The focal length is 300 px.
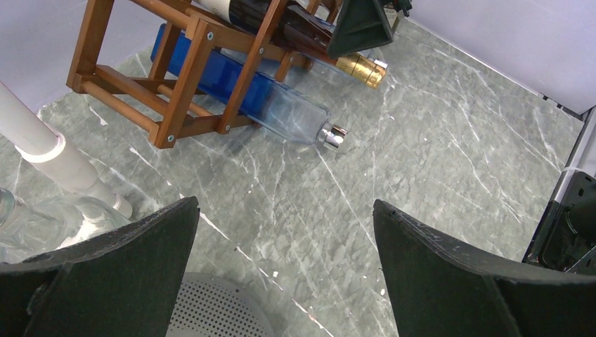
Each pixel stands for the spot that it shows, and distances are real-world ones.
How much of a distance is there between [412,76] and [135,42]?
0.517 meters

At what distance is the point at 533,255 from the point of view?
437 mm

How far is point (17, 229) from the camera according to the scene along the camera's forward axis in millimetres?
201

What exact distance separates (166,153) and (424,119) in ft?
1.434

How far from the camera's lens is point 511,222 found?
459 millimetres

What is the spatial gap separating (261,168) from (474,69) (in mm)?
485

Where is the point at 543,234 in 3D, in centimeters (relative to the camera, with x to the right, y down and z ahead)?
(37.2, 9.6, 45.3)

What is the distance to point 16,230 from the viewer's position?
0.201 metres

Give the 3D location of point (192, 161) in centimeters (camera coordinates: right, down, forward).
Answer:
(-15.8, -1.3, 45.8)

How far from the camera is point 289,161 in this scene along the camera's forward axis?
47.3 cm

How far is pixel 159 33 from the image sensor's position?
431 mm

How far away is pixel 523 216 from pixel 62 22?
2.465 ft

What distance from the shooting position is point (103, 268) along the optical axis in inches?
3.05

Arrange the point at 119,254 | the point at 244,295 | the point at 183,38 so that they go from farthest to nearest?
the point at 183,38 → the point at 244,295 → the point at 119,254

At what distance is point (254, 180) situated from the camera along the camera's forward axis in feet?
1.488

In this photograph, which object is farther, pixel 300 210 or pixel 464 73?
pixel 464 73

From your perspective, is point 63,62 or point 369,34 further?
point 63,62

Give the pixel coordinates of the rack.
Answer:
(176,78)
